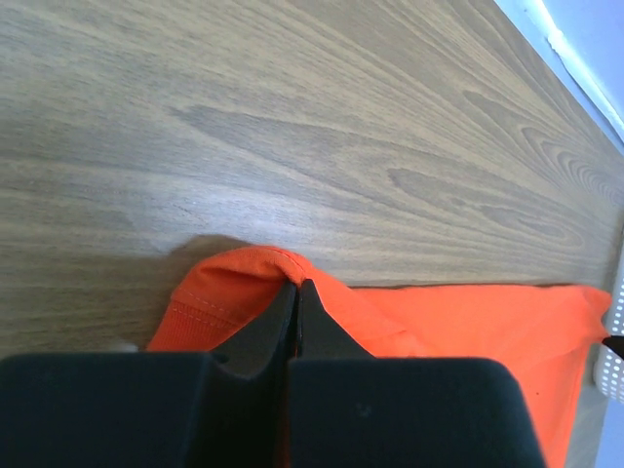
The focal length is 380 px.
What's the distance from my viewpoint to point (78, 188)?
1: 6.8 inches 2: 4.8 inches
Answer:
2
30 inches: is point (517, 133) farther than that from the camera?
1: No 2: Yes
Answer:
1
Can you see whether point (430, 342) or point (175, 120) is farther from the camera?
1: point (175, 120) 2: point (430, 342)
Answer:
2
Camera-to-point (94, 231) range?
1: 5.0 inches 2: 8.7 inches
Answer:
1
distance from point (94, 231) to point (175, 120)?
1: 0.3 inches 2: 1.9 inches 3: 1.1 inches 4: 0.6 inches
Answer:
2
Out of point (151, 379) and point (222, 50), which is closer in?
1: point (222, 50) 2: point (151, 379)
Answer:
2
